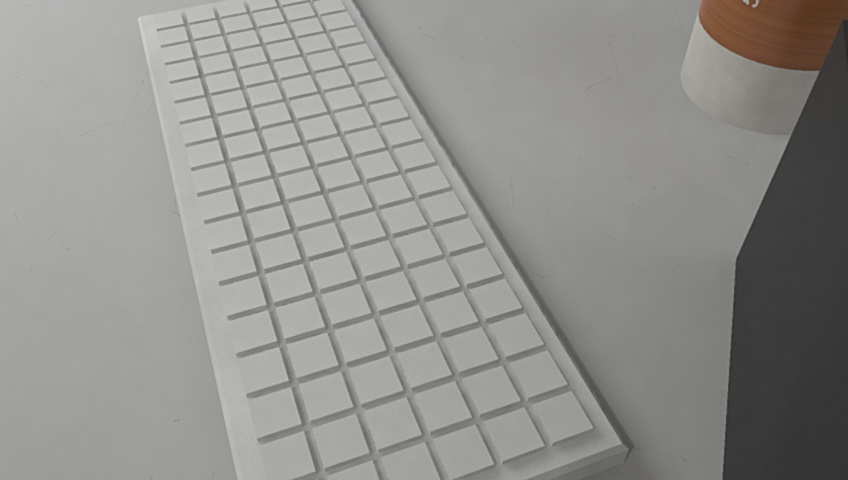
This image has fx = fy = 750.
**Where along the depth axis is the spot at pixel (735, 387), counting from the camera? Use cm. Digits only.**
28

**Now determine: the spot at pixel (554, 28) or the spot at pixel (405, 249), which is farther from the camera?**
spot at pixel (554, 28)

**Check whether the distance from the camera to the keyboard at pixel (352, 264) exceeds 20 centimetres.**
Yep

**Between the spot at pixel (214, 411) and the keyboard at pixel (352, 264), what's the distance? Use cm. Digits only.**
8

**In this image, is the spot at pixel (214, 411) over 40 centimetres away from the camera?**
Nope

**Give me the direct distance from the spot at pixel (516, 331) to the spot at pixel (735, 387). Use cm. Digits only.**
8

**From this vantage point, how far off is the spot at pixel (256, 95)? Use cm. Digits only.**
40

